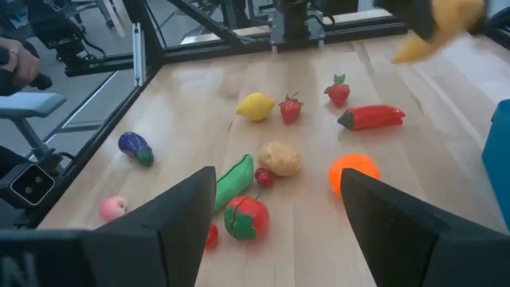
which way to nudge the arm for the strawberry, left or right
Options: right | left
right
which way to nudge the arm for the purple eggplant, left or right
Options: right | left
left
which way to nudge the arm for the tomato, left or right
Options: right | left
left
which way to nudge the arm for the red pepper, left or right
Options: right | left
right
which way to nudge the arm for the pink peach, left or right
Options: left | right
left
which way to nudge the arm for the green pea pod, left or right
Options: right | left
left
Is the orange on the gripper's right or left side?
Options: right | left
right
How far is the fingertip position from the lemon?
Options: 30 cm | 20 cm
30 cm
